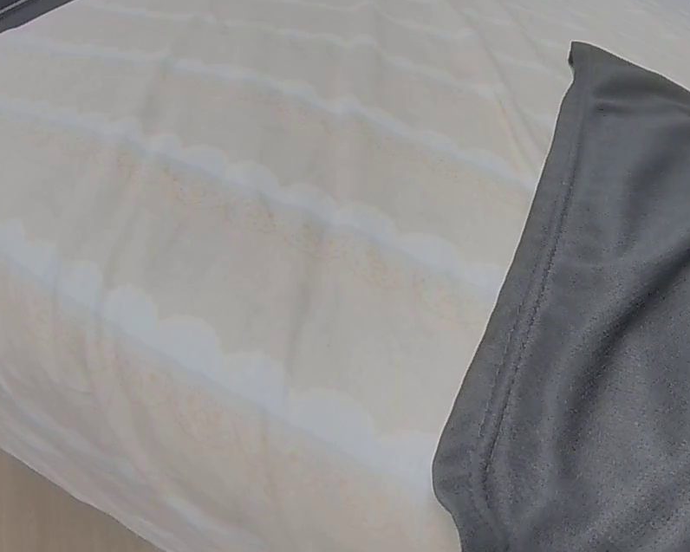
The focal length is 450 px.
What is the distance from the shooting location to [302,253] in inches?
6.77

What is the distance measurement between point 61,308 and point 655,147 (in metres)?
0.28

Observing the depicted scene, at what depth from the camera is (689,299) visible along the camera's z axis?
140 millimetres

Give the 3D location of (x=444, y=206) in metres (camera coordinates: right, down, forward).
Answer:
(0.041, -0.030, 0.192)

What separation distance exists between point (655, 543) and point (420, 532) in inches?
2.73

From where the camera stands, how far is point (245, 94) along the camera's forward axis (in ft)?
0.84

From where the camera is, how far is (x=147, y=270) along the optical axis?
6.66 inches

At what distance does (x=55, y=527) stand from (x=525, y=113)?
0.67m

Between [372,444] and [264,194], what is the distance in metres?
0.11

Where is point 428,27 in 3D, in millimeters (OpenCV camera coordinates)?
(57, -201, 349)

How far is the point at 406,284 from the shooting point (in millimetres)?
161

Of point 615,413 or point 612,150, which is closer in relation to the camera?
point 615,413

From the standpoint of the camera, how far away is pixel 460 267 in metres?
0.17

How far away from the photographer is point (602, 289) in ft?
0.47

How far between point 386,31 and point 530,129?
0.497 ft

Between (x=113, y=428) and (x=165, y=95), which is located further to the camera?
(x=165, y=95)

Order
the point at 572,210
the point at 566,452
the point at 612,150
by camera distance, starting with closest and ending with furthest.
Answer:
the point at 566,452, the point at 572,210, the point at 612,150

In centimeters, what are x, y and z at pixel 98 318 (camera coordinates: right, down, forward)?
(-9.1, 1.1, 16.2)

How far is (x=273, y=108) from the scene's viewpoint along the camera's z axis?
24.4cm

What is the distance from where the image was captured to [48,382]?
171 mm

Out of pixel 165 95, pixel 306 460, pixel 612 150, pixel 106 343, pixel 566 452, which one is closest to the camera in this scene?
pixel 566 452

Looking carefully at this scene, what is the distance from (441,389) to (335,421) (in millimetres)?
34

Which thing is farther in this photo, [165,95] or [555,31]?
[555,31]
